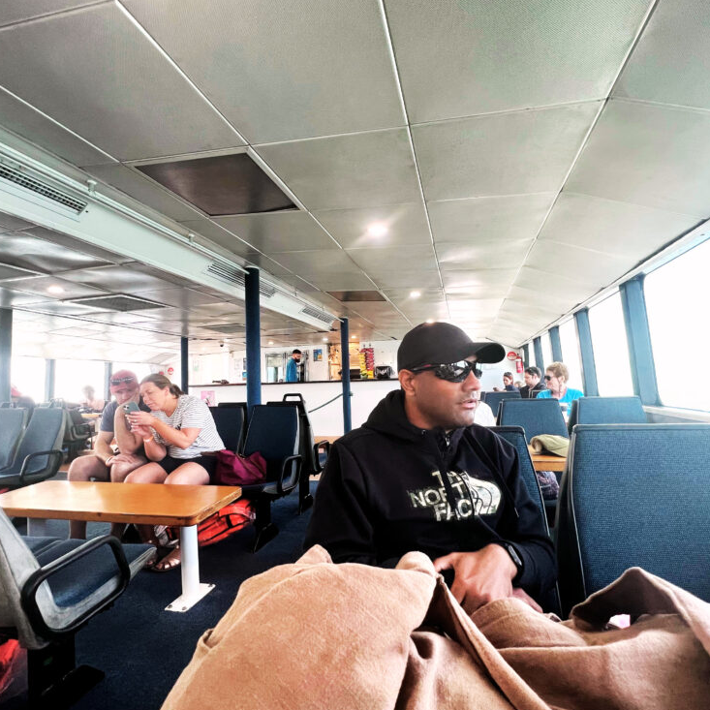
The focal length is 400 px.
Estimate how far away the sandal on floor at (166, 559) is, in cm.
299.0
